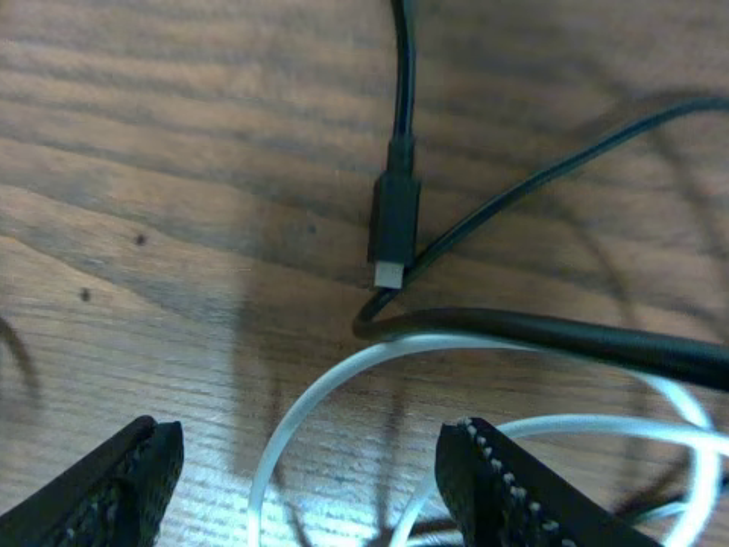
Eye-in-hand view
The black plug is roughly 11 mm across.
At full length, the black plug measures close to 39 mm.
The black plug lies at roughly 119 mm from the camera.
